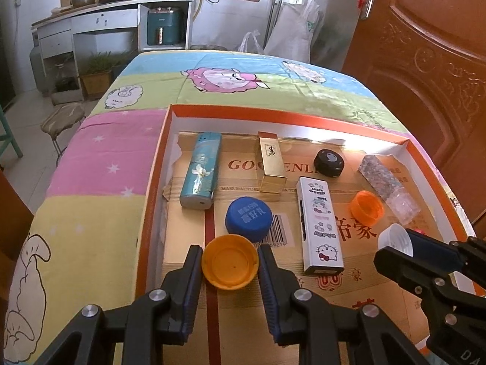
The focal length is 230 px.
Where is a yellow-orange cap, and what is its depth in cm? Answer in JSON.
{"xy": [230, 258], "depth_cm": 11.9}
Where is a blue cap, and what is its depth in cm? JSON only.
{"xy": [248, 217], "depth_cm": 14.0}
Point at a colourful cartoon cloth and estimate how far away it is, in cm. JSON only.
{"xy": [77, 258], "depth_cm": 12.2}
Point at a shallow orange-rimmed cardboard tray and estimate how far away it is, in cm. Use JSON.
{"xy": [230, 364], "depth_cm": 9.9}
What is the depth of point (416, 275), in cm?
9.1
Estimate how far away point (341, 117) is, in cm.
29.8
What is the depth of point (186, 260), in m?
0.104
